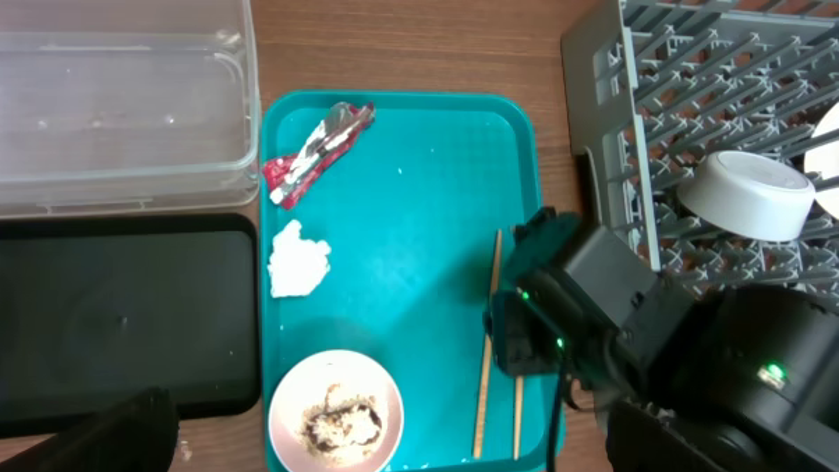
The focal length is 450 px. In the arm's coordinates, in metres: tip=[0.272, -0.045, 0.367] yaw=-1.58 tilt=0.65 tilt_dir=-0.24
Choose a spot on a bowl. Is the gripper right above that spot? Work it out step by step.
Bowl: at (335, 366)
Going straight down, the gripper lands at: (329, 350)
Gap right in the image: about 0.006 m
Gap up in the image: about -0.016 m
Image right, in the arm's axes = (cos(yaw), sin(yaw)) = (cos(-1.58), sin(-1.58)) = (-0.009, -1.000)
Image up, in the arm's axes = (-sin(yaw), cos(yaw)) = (1.000, -0.009)
Move = gap right * image right + gap up * image up = 0.006 * (-0.009, -1.000) + (-0.016) * (1.000, -0.009) = (-0.016, -0.006) m
Target = tip + move = (0.272, -0.045) + (-0.016, -0.006) = (0.256, -0.051) m
Distance to move = sqrt((-0.016)^2 + (-0.006)^2) = 0.017 m
Lined up (within 0.02 m)? 0.017 < 0.02, so yes
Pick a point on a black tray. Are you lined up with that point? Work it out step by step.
Black tray: at (103, 305)
Going straight down, the gripper lands at: (329, 350)
Gap right in the image: about -0.214 m
Gap up in the image: about 0.039 m
Image right, in the arm's axes = (cos(yaw), sin(yaw)) = (cos(-1.58), sin(-1.58)) = (-0.009, -1.000)
Image up, in the arm's axes = (-sin(yaw), cos(yaw)) = (1.000, -0.009)
Move = gap right * image right + gap up * image up = -0.214 * (-0.009, -1.000) + 0.039 * (1.000, -0.009) = (0.041, 0.214) m
Target = tip + move = (0.272, -0.045) + (0.041, 0.214) = (0.313, 0.169) m
Distance to move = sqrt(0.041^2 + 0.214^2) = 0.218 m
Lined up (within 0.02 m)? 0.218 >= 0.02, so no
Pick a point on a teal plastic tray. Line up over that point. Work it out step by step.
Teal plastic tray: at (431, 183)
Going straight down, the gripper lands at: (329, 350)
Gap right in the image: about 0.107 m
Gap up in the image: about 0.181 m
Image right, in the arm's axes = (cos(yaw), sin(yaw)) = (cos(-1.58), sin(-1.58)) = (-0.009, -1.000)
Image up, in the arm's axes = (-sin(yaw), cos(yaw)) = (1.000, -0.009)
Move = gap right * image right + gap up * image up = 0.107 * (-0.009, -1.000) + 0.181 * (1.000, -0.009) = (0.180, -0.109) m
Target = tip + move = (0.272, -0.045) + (0.180, -0.109) = (0.452, -0.154) m
Distance to move = sqrt(0.180^2 + (-0.109)^2) = 0.210 m
Lined up already (within 0.02 m)? 0.210 >= 0.02, so no
